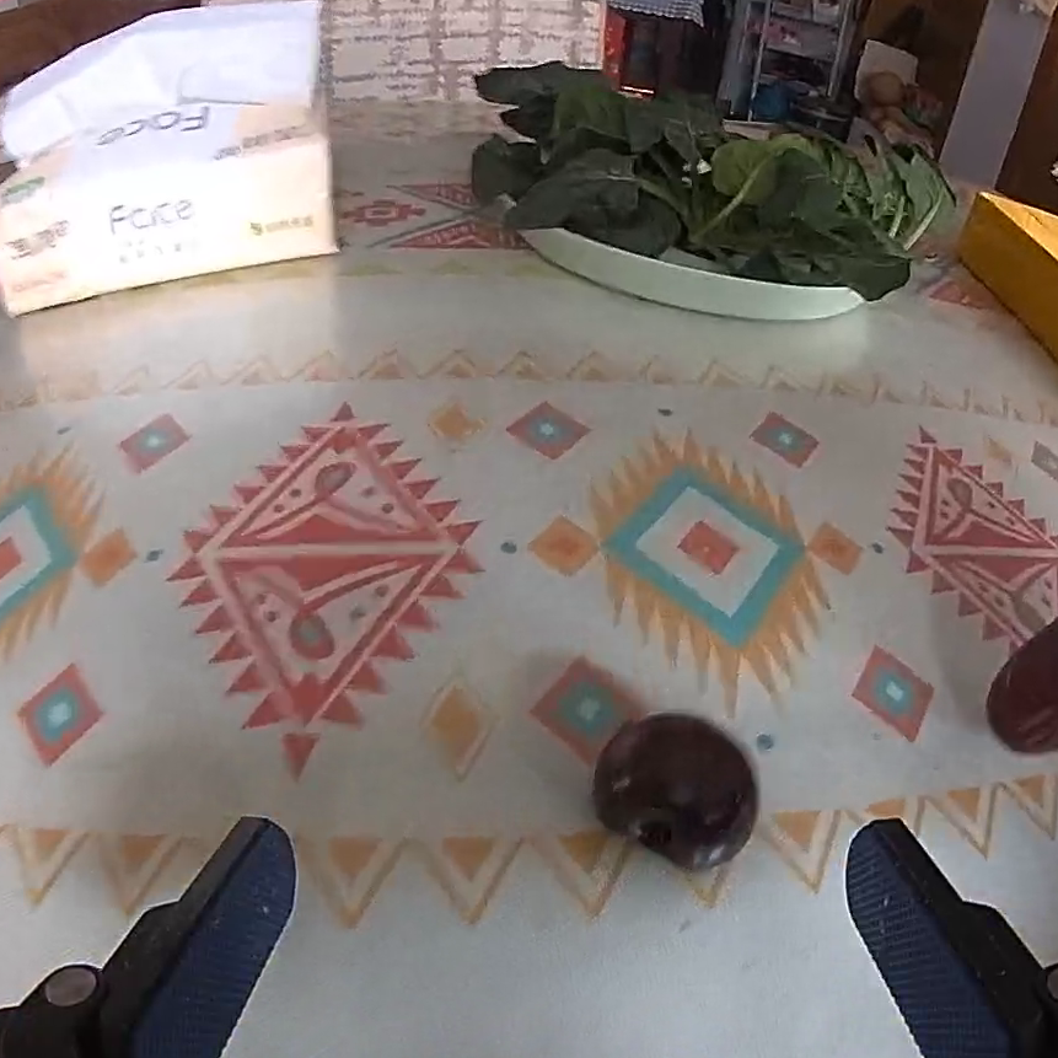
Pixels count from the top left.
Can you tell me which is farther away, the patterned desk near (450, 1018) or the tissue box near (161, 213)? The tissue box sits farther back.
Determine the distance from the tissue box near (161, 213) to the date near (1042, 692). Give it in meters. Around 0.303 meters.
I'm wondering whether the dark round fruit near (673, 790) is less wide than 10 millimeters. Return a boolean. false
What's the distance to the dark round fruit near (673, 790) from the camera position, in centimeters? Around 11.7 centimeters.
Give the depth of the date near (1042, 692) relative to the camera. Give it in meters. It's 0.130 meters away.
